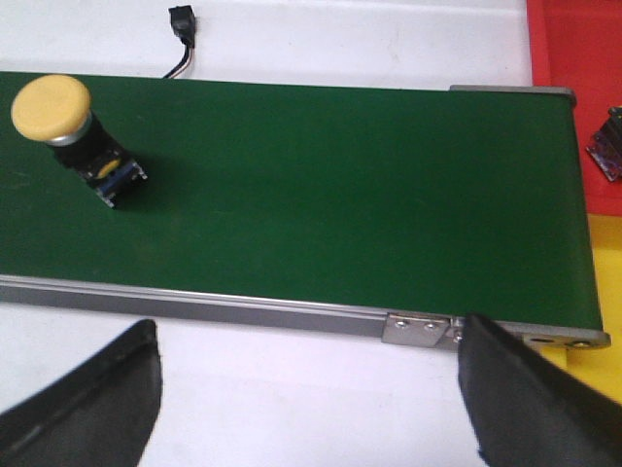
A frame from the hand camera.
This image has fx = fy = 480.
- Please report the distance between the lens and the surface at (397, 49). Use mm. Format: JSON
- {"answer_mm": 420}
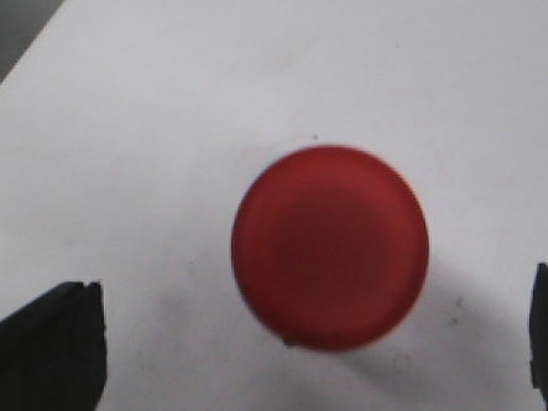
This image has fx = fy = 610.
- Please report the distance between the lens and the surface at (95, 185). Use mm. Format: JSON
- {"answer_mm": 193}
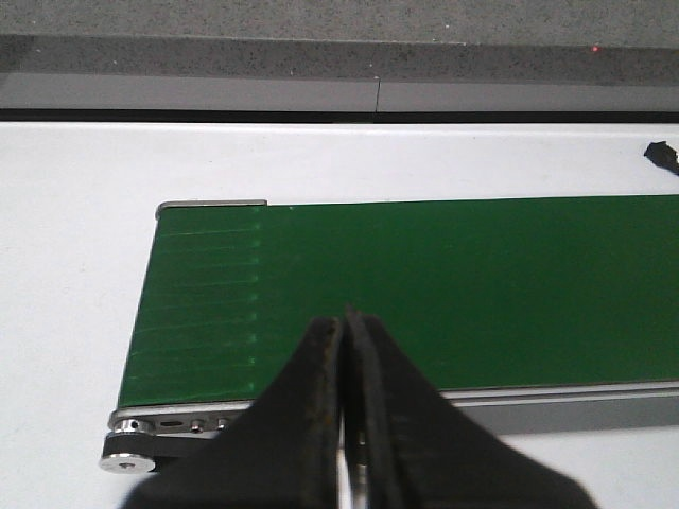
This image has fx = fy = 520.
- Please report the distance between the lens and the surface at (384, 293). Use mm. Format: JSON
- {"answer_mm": 338}
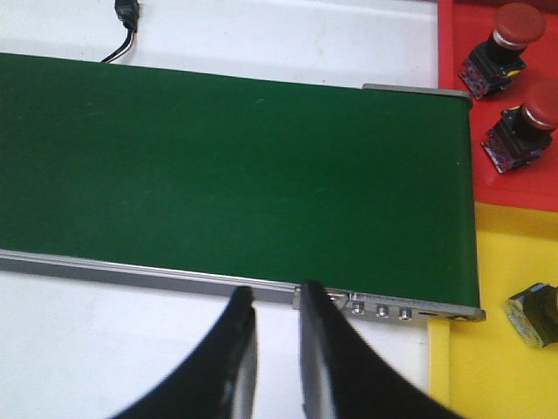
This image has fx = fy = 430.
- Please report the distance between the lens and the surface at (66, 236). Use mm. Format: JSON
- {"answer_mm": 271}
